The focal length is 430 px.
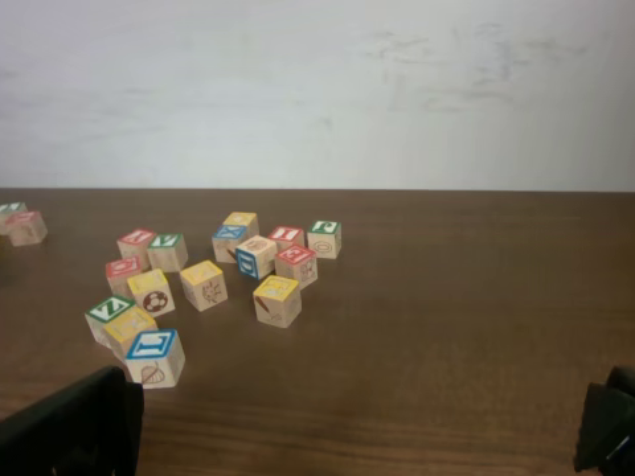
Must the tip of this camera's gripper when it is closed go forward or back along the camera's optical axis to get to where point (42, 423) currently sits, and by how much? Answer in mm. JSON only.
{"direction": "back", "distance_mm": 27}

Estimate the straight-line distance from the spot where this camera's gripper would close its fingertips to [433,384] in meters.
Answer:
0.239

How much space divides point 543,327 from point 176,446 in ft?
0.970

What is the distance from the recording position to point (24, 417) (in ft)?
0.227

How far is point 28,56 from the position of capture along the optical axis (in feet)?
1.988

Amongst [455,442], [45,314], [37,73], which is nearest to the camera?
[455,442]

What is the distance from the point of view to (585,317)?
35.7 centimetres

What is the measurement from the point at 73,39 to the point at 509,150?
605 mm

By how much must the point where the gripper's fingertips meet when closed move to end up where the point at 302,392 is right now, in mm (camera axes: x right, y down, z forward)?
(-15, 77, 217)

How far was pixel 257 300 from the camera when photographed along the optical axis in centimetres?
37.0

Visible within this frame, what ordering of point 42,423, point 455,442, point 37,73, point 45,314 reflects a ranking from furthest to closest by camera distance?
point 37,73
point 45,314
point 455,442
point 42,423

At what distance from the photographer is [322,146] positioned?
0.607 m

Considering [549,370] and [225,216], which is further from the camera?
[225,216]

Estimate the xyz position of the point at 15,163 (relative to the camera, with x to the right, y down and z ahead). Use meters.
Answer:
(-0.476, -0.118, 0.698)

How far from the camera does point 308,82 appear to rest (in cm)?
56.6

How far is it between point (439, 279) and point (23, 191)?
2.182 feet

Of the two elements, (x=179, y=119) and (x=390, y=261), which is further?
(x=179, y=119)

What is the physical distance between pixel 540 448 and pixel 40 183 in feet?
2.528

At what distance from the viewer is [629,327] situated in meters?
0.342

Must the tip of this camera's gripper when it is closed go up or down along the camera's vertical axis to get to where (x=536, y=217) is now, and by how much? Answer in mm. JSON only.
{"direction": "up", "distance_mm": 60}

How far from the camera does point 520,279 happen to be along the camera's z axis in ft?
1.349

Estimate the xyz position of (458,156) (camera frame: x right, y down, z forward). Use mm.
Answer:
(196, -113, 585)

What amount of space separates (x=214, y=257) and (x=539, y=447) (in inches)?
14.08

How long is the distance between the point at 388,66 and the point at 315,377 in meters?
0.400

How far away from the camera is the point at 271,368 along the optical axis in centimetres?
33.3

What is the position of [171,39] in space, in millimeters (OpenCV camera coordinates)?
(-189, -259, 565)

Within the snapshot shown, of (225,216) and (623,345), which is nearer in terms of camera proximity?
(623,345)
